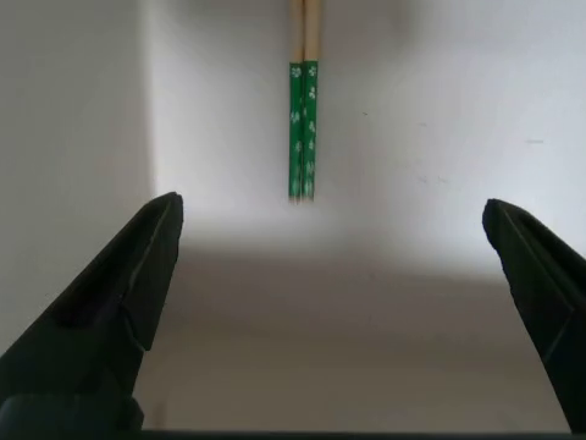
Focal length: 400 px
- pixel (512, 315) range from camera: 10.2 inches
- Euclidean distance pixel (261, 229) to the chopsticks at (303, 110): 3.2 inches
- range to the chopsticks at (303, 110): 8.9 inches
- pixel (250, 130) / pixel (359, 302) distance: 5.3 inches
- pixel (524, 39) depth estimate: 8.0 inches
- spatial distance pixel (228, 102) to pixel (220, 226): 3.1 inches
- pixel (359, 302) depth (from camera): 10.6 inches
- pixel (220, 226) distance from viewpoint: 10.4 inches
